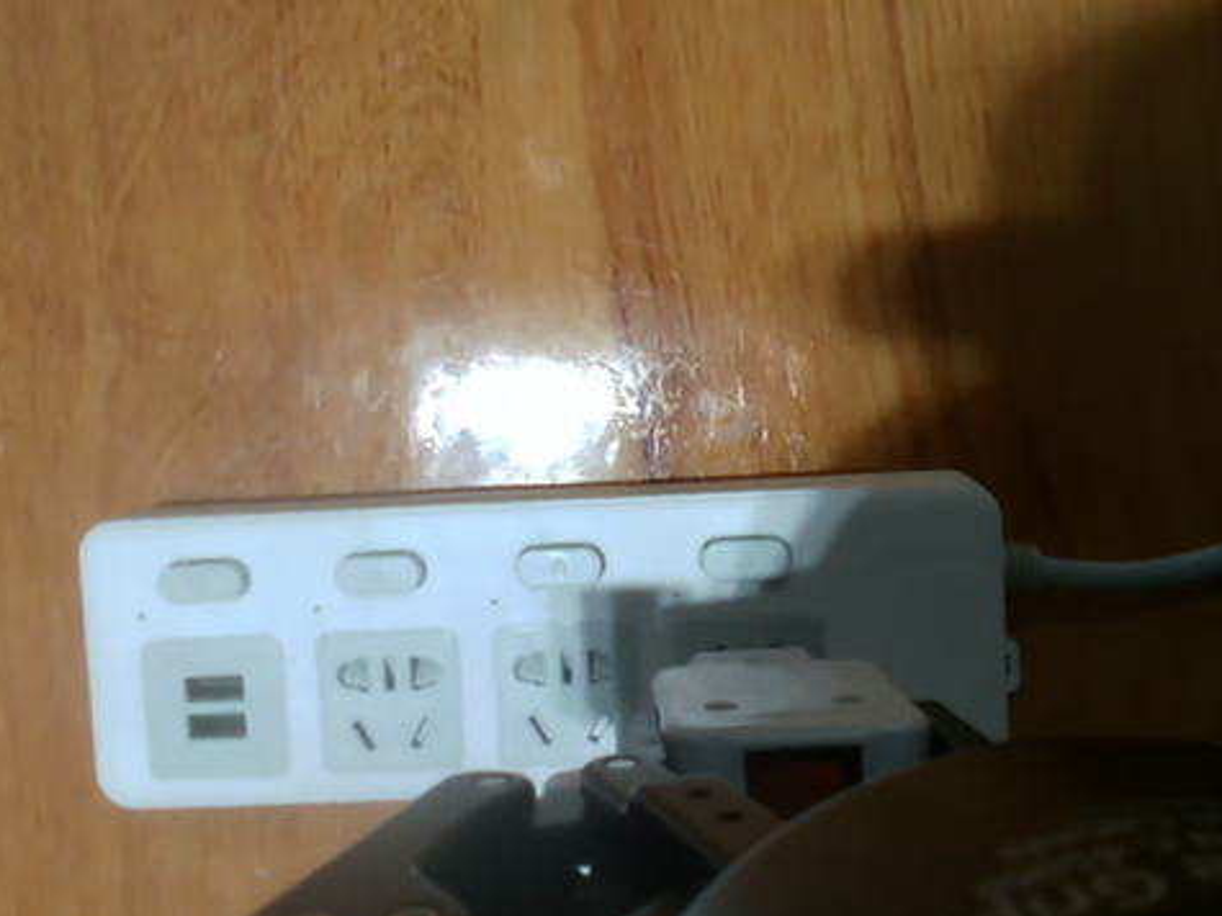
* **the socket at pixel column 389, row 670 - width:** 3 cm
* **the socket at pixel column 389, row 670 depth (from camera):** 27 cm
